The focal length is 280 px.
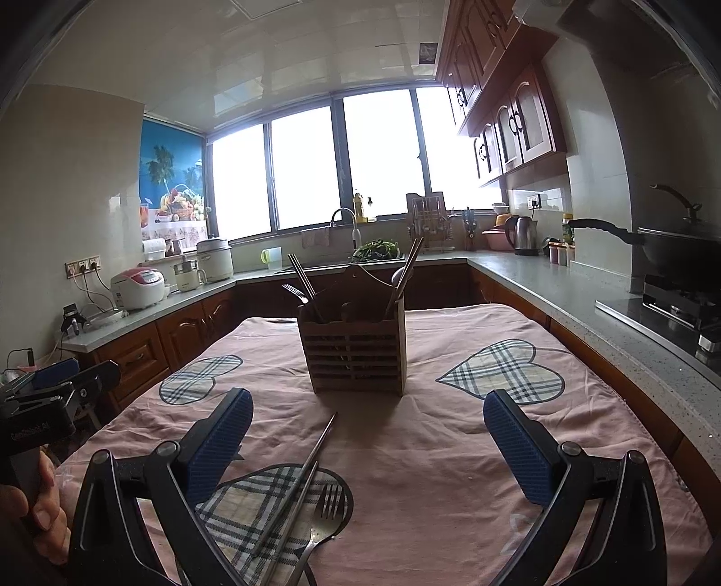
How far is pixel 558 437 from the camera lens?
0.756 ft

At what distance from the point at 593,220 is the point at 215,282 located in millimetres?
2028

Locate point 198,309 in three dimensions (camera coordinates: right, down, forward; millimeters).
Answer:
(-921, -1, 1330)

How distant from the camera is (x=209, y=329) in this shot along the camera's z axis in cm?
140.0

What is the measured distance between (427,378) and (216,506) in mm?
351

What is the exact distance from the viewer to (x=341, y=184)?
214.8 centimetres

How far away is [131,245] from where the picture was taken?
130.5 cm

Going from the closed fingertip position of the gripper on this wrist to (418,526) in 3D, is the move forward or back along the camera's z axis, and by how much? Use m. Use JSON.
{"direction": "forward", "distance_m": 0.052}

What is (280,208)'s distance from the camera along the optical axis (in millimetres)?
2301

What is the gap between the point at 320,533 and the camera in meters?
0.18

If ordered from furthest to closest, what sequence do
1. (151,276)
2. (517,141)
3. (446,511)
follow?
(151,276) > (517,141) > (446,511)

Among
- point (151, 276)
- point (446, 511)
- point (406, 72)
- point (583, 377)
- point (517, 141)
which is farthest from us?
point (406, 72)

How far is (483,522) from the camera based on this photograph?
0.552 feet

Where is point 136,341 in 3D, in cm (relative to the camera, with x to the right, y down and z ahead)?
(-98.6, 13.6, 88.3)

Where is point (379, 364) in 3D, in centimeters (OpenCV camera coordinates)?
(1.8, 7.9, 38.9)

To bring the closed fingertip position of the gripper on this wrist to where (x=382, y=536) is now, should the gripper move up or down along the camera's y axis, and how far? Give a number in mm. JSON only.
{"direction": "down", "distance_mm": 155}

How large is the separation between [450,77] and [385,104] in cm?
68.6

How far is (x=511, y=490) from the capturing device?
0.616 ft

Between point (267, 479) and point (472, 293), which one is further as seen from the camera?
point (472, 293)

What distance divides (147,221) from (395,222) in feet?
6.29

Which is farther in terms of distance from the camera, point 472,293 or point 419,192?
point 419,192

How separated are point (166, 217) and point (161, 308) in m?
1.17

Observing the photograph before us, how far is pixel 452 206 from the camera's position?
2.06 meters

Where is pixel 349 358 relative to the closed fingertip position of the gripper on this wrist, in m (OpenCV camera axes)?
(-0.025, 0.035, 0.267)

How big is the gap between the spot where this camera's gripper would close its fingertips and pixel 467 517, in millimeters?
175

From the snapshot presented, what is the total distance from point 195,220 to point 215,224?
26.7 centimetres
